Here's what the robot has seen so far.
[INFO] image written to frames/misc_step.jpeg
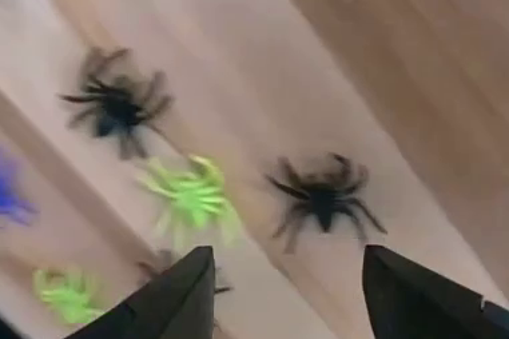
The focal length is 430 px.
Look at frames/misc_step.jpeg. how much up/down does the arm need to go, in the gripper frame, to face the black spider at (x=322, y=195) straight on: From the hand camera's perspective, the black spider at (x=322, y=195) is offset from the gripper centerline by 1.0 centimetres up.
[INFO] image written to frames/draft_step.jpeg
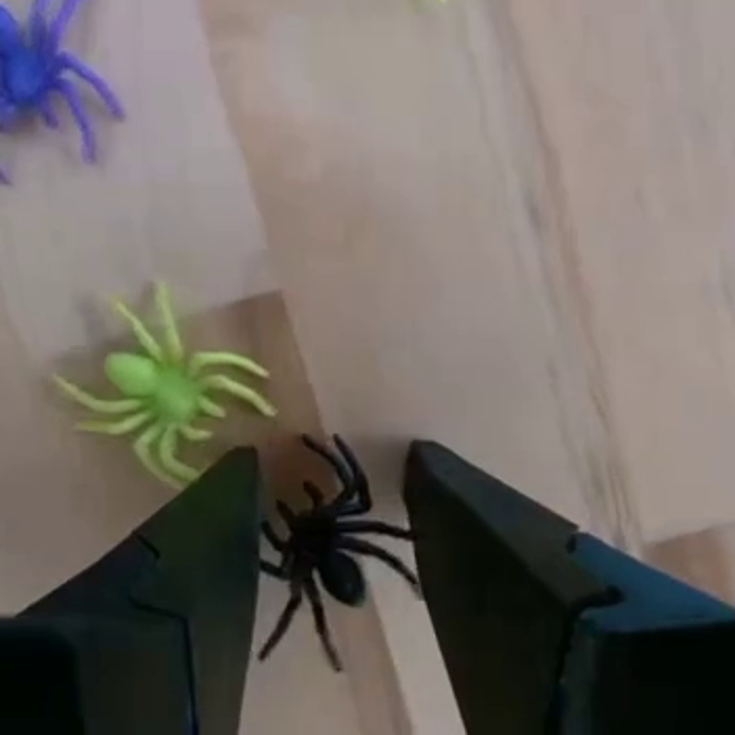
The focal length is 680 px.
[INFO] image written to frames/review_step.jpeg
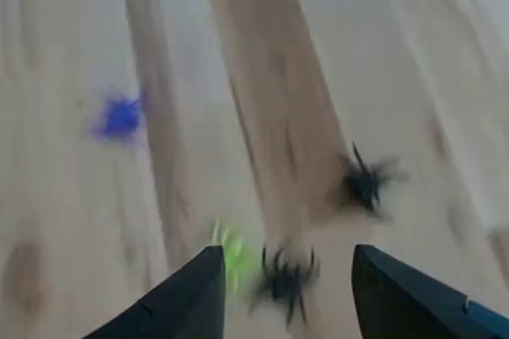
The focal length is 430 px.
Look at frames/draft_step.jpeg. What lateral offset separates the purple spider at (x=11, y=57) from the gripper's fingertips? To be in line with the purple spider at (x=11, y=57), the fingertips should slide 5.2 centimetres left.
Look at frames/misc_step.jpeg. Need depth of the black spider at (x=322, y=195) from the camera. The depth of the black spider at (x=322, y=195) is 12.5 centimetres.
